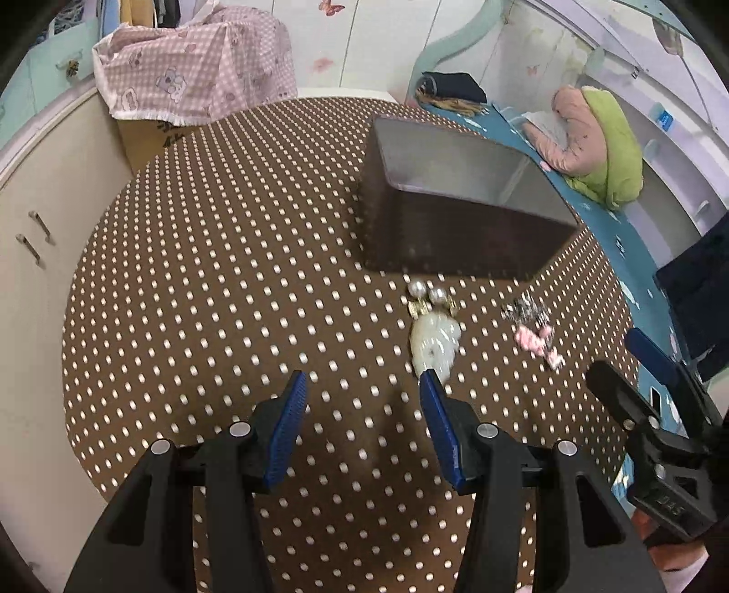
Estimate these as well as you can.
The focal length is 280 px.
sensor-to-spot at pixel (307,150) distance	0.249 metres.
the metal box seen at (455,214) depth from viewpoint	0.140 metres.
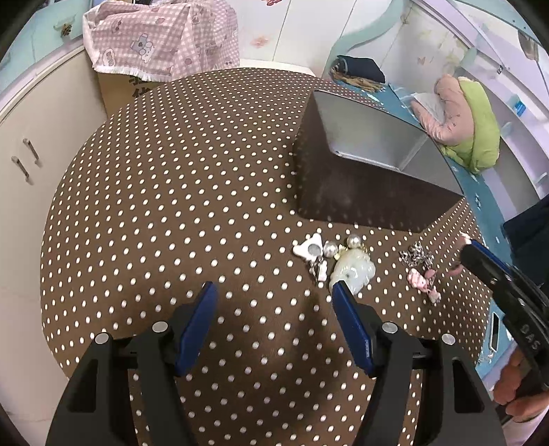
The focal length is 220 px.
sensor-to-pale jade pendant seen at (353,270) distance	0.148 metres.
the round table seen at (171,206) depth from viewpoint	0.156 metres.
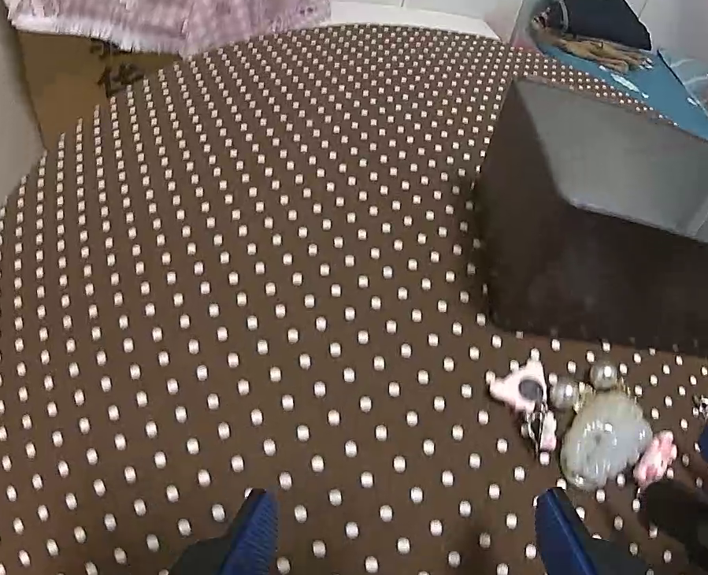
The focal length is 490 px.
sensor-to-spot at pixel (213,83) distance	0.301 metres.
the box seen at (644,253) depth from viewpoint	0.147 metres.
